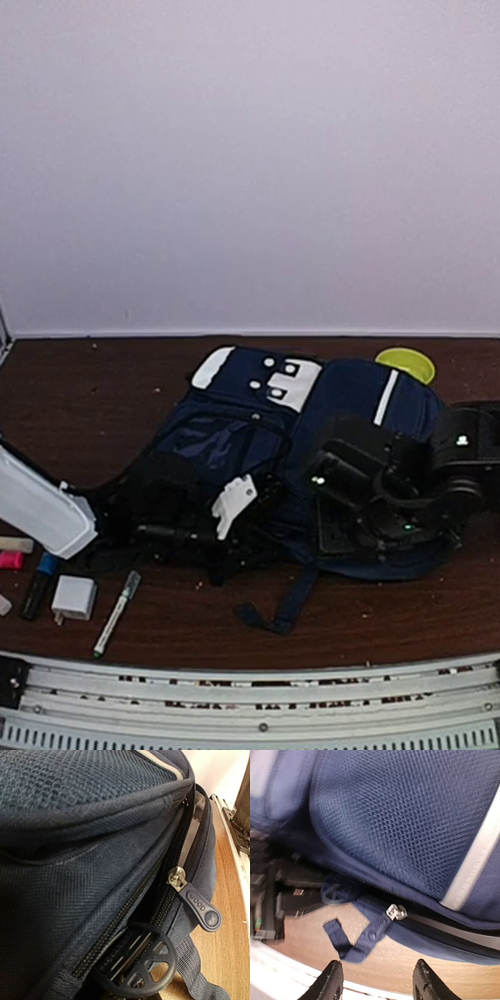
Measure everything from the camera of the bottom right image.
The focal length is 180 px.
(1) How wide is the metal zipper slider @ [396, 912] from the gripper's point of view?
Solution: approx. 1.4 cm
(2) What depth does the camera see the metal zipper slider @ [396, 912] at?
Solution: approx. 13.5 cm
